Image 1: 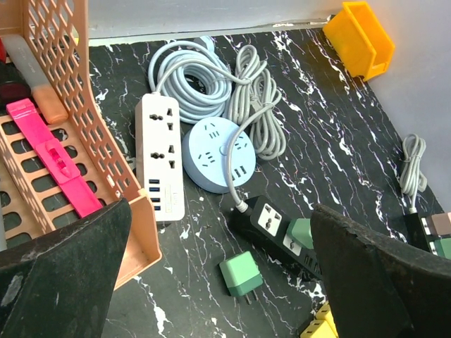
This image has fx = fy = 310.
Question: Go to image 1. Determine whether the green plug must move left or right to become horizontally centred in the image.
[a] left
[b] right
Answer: a

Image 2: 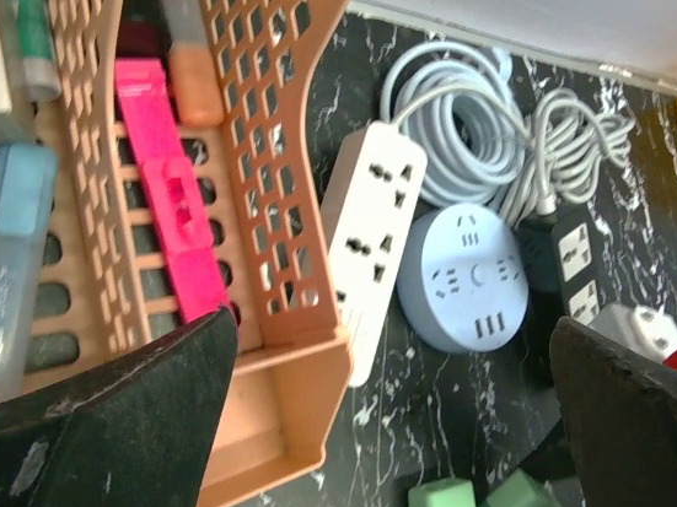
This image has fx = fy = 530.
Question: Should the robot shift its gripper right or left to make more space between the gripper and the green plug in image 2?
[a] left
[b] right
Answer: a

